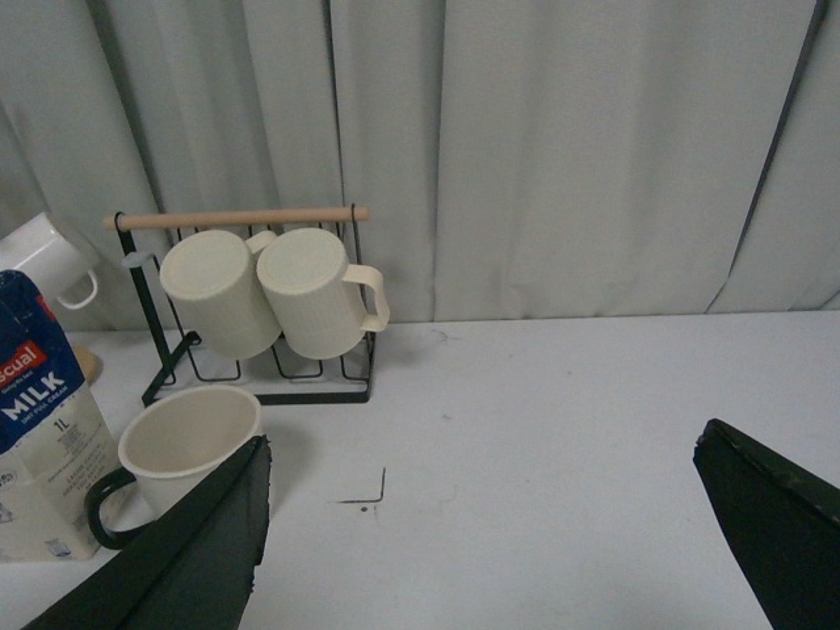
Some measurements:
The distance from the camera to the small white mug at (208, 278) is 0.427 metres.
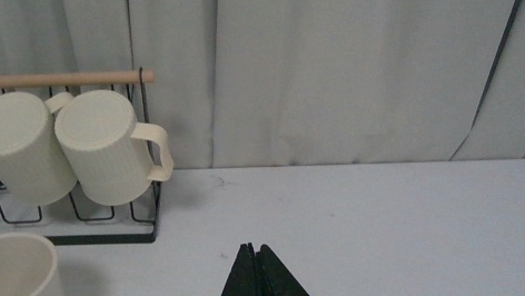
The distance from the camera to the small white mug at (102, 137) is 0.402 metres.
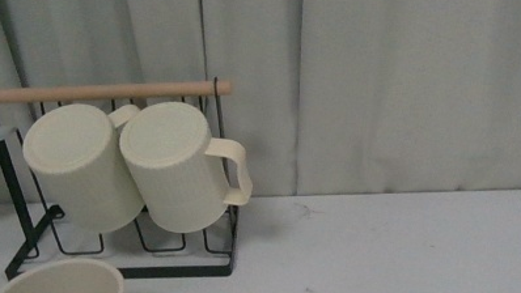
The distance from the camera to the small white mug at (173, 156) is 0.422 metres.
